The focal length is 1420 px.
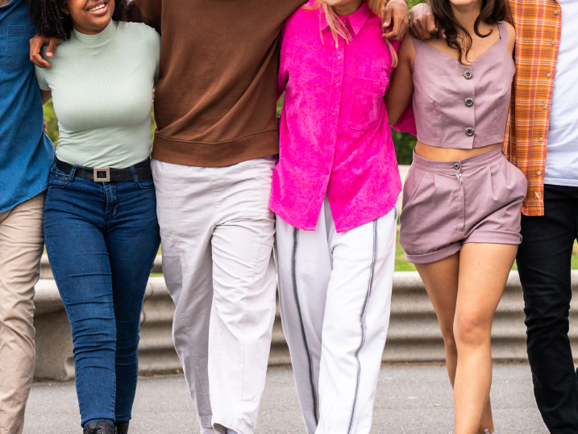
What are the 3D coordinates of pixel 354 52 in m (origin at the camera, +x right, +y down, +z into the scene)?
(0.25, -0.62, 5.40)

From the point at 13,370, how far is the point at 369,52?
5.94 feet

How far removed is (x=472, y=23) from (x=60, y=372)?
3608 millimetres

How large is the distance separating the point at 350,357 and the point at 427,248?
53cm

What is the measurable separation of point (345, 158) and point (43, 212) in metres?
1.18

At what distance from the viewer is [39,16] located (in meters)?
5.39

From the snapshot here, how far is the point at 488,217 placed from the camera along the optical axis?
5.41 meters

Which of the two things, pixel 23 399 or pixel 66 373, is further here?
pixel 66 373

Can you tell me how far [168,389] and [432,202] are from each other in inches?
114

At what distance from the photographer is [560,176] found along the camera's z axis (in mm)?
5557

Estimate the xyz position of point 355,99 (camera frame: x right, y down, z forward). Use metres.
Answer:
(0.25, -0.45, 5.41)

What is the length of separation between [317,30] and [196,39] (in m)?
0.47

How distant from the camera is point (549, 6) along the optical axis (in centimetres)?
559

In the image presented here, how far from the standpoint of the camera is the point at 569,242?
5.57m

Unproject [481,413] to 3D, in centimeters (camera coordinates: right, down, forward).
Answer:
(71, 73, 538)

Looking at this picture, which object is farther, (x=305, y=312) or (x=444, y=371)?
(x=444, y=371)

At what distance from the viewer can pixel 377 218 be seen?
5.41 m

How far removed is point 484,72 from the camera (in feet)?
17.8

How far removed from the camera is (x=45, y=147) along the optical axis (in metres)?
5.56

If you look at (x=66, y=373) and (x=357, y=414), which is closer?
(x=357, y=414)

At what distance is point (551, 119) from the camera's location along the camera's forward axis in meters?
5.57
